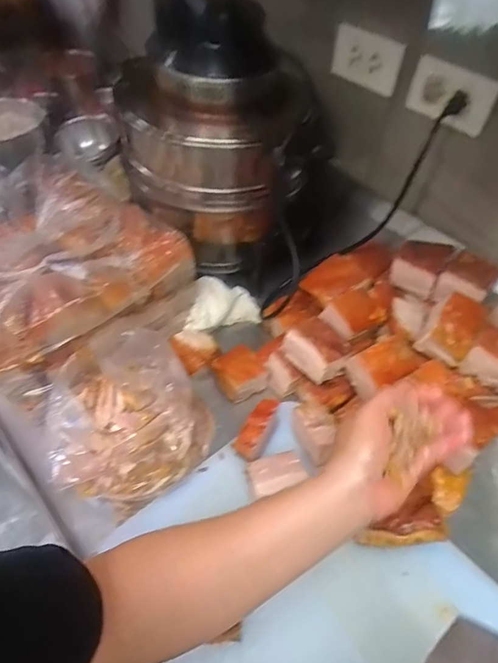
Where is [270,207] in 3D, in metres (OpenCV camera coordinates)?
(0.034, -0.199, 0.706)

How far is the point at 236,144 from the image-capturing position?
634 mm

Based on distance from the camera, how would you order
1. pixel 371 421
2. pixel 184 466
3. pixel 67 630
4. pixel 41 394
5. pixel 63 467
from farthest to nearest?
pixel 41 394, pixel 184 466, pixel 63 467, pixel 371 421, pixel 67 630

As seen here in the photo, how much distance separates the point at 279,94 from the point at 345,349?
0.411m

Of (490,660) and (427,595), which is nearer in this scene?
(490,660)

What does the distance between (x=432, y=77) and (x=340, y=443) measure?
0.540m

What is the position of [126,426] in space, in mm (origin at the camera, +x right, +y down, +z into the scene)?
(-150, 116, 523)

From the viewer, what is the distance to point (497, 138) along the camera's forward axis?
0.597 m

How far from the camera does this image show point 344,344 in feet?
2.113

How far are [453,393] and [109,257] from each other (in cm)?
52.4

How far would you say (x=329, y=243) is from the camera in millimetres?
859

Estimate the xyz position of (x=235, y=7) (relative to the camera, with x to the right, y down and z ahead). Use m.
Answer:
(-0.018, -0.445, 0.608)

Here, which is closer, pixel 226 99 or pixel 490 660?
pixel 490 660

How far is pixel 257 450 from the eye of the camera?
0.552 m

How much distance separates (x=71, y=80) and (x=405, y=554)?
1.414 m

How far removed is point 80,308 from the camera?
0.529 m

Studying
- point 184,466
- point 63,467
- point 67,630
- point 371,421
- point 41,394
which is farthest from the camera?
point 41,394

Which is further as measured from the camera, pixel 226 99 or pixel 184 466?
pixel 226 99

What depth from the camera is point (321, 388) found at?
641 millimetres

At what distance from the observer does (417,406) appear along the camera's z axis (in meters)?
0.422

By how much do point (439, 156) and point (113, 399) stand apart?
579 mm

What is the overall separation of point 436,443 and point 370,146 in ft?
1.735

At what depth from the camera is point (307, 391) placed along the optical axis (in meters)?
0.640
